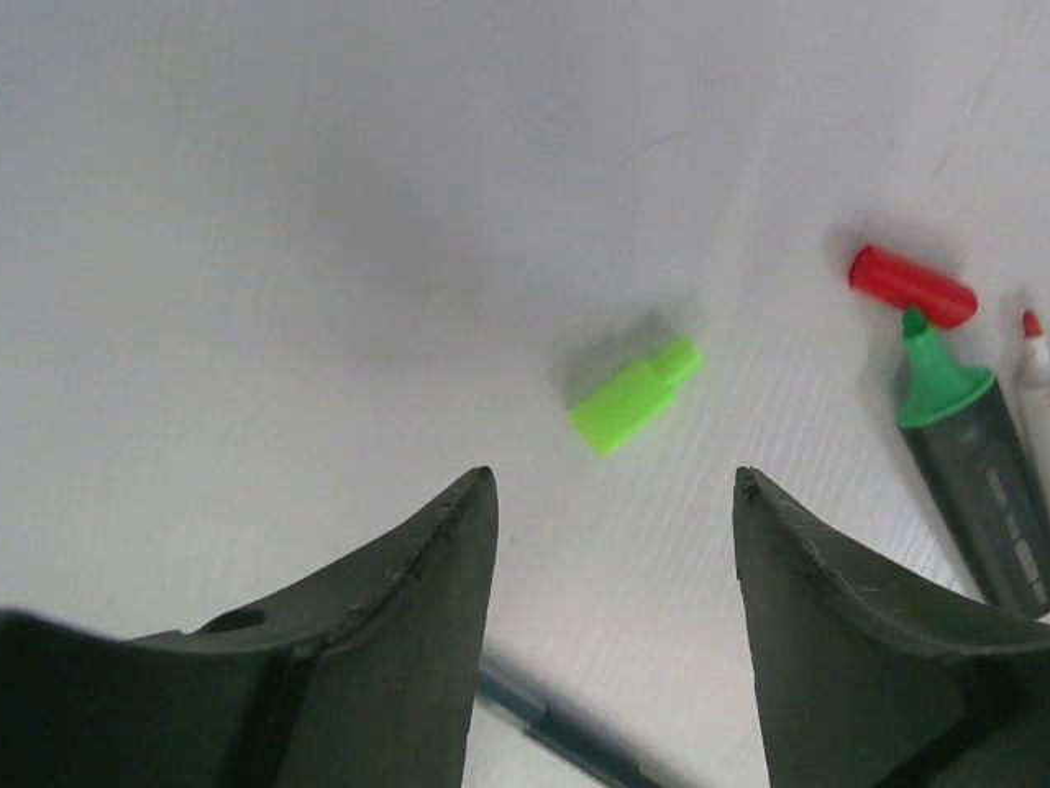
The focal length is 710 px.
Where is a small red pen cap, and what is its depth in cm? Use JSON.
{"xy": [891, 278], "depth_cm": 17.3}
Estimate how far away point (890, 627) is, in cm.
6.7
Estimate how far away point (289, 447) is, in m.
0.175
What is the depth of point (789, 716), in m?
0.097
